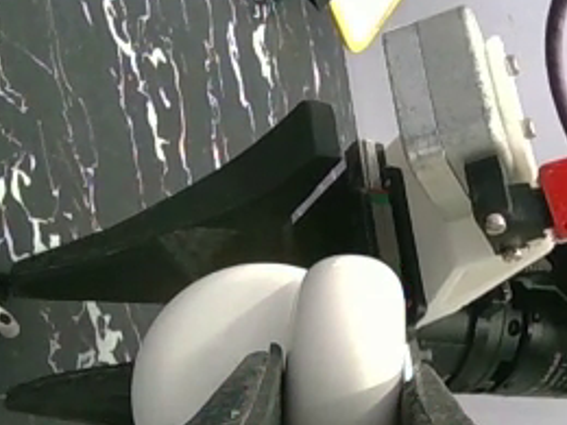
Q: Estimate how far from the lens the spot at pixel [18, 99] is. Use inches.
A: 12.5 inches
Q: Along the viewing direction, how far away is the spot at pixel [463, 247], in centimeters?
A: 21.8 centimeters
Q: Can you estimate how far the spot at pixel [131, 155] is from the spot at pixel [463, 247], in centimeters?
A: 21.0 centimeters
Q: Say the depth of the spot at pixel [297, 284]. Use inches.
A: 6.4 inches
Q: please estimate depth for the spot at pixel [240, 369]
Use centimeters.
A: 13.5 centimeters
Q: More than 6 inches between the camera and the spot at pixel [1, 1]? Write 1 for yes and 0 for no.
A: 1
